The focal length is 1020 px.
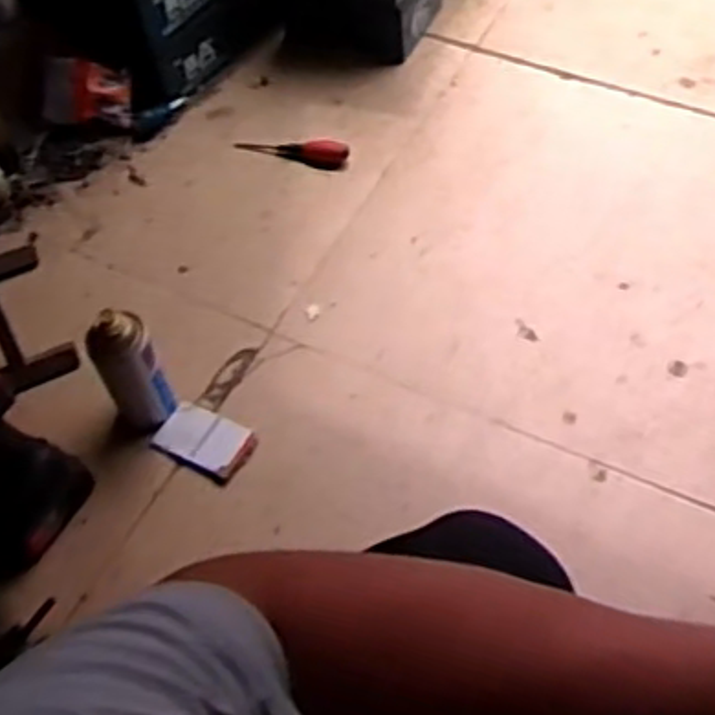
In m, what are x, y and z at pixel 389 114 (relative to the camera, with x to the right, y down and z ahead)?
(0.048, -0.364, 1.515)

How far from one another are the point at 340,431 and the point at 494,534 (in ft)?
2.139

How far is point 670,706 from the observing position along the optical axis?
418 mm

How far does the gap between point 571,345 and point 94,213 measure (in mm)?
696

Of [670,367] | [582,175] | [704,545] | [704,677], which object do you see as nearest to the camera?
[704,677]

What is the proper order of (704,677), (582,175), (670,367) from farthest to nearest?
(582,175), (670,367), (704,677)

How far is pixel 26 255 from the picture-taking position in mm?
1391

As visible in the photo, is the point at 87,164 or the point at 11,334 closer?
the point at 11,334

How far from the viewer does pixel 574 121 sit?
1.464m

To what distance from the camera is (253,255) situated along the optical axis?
1.395 metres

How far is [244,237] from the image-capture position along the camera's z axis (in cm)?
141.1

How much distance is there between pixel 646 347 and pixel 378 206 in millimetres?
416

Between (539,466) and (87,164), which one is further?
(87,164)

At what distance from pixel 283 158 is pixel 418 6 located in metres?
0.326

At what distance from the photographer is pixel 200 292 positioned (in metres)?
1.368

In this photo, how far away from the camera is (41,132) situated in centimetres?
150.4

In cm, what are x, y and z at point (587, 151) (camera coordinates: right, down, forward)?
(32.8, -29.5, 143.1)

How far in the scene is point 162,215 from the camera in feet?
4.737

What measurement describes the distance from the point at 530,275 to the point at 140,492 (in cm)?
54.7

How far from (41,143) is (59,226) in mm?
153

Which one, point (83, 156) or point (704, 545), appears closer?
point (704, 545)

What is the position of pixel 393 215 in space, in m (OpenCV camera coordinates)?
(0.049, -0.194, 1.390)

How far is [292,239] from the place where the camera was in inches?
54.86
